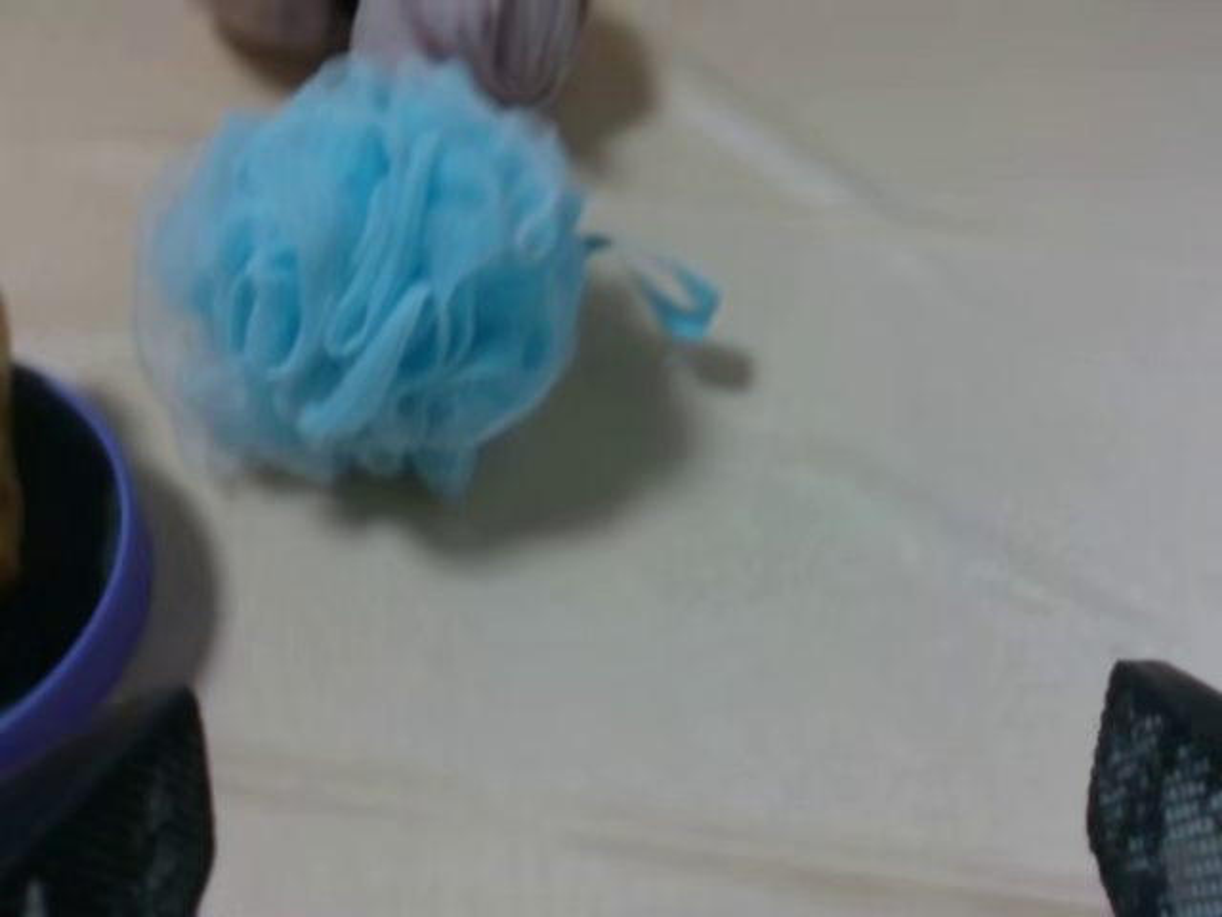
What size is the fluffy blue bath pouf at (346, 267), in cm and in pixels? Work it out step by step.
True size ≈ 13.7 cm
Opposite edges: (141, 244), (581, 295)
Size in the image = √((581 − 141)² + (295 − 244)²) = 443 px
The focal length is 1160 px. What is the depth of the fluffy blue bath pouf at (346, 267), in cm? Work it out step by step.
Distance = focal length × true size / size in the image = 1160 × 13.7 / 443 = 35.9 cm
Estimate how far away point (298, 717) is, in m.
0.366
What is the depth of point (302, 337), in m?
0.337
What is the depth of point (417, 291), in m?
0.335
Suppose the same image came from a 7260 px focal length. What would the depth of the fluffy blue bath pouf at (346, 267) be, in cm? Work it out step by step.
Distance = focal length × true size / size in the image = 7260 × 13.7 / 443 = 224.5 cm
